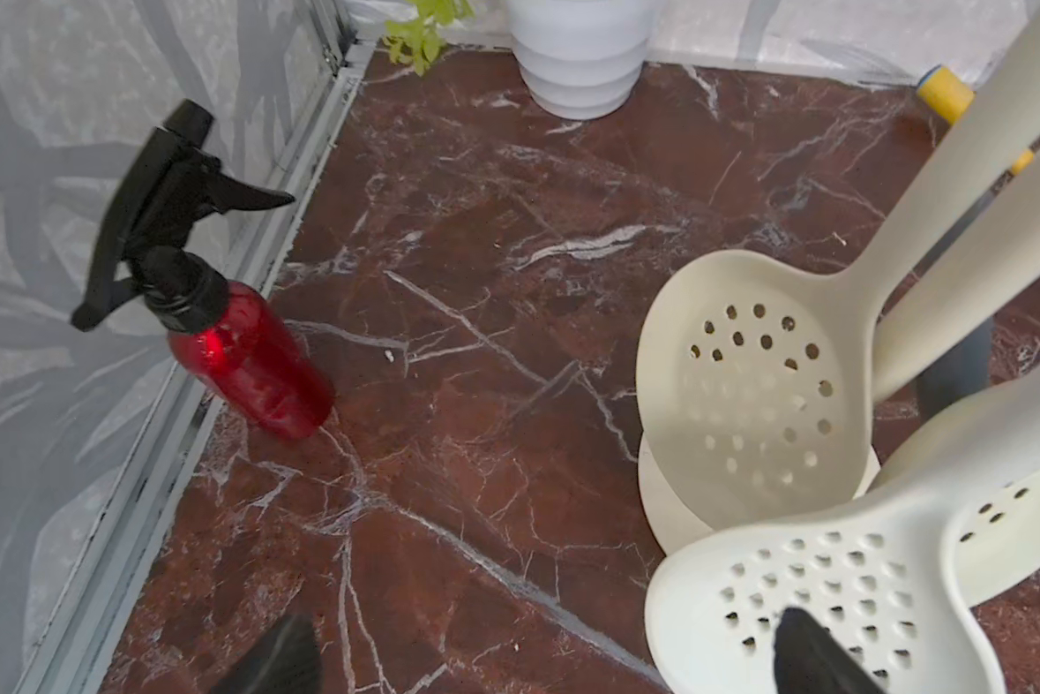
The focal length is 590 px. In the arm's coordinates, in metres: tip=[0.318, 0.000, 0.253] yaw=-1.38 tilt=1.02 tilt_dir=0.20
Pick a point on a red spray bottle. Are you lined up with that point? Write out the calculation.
Red spray bottle: at (247, 348)
Where the gripper would land if it went straight down: (552, 682)
Offset right in the picture ≈ -0.151 m
Offset up in the picture ≈ 0.131 m
Picture right, in the arm's axes = (cos(yaw), sin(yaw)) = (cos(-1.38), sin(-1.38)) = (0.190, -0.982)
Picture up, in the arm's axes = (-sin(yaw), cos(yaw)) = (0.982, 0.190)
Move = offset right × picture right + offset up × picture up = -0.151 × (0.190, -0.982) + 0.131 × (0.982, 0.190) = (0.100, 0.173) m
Goal = tip + move = (0.318, 0.000) + (0.100, 0.173) = (0.418, 0.173) m
Distance to move = √(0.100² + 0.173²) = 0.200 m
Lined up (within 0.02 m)? 0.200 ≥ 0.02, so no
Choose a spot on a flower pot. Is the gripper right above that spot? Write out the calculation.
Flower pot: at (582, 37)
Where the gripper would land if it went straight down: (552, 682)
Offset right in the picture ≈ 0.021 m
Offset up in the picture ≈ 0.349 m
Picture right, in the arm's axes = (cos(yaw), sin(yaw)) = (cos(-1.38), sin(-1.38)) = (0.190, -0.982)
Picture up, in the arm's axes = (-sin(yaw), cos(yaw)) = (0.982, 0.190)
Move = offset right × picture right + offset up × picture up = 0.021 × (0.190, -0.982) + 0.349 × (0.982, 0.190) = (0.347, 0.046) m
Goal = tip + move = (0.318, 0.000) + (0.347, 0.046) = (0.665, 0.046) m
Distance to move = √(0.347² + 0.046²) = 0.350 m
Lined up (within 0.02 m)? 0.350 ≥ 0.02, so no
